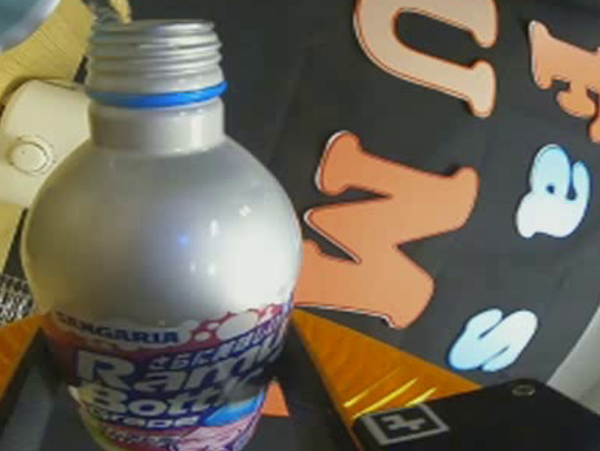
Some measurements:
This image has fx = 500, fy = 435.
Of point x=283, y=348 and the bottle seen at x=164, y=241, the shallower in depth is the bottle seen at x=164, y=241.
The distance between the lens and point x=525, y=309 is 38 in.
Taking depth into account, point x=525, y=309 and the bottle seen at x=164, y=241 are 41 in apart.
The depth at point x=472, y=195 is 34 in.
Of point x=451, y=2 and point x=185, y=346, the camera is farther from point x=451, y=2.
